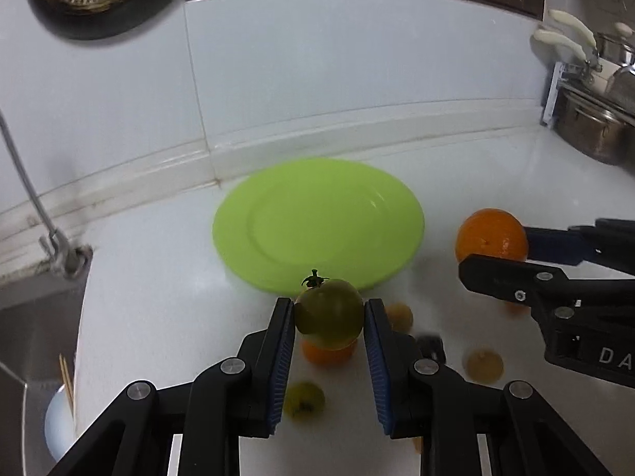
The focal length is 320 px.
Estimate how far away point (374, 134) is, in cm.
46.9
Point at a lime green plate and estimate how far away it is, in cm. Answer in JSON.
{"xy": [348, 220], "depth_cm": 34.0}
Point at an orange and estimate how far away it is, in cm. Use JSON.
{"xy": [491, 232], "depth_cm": 14.0}
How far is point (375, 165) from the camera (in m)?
0.438
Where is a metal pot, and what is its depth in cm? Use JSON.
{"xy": [591, 124], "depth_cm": 46.1}
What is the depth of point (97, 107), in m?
0.297
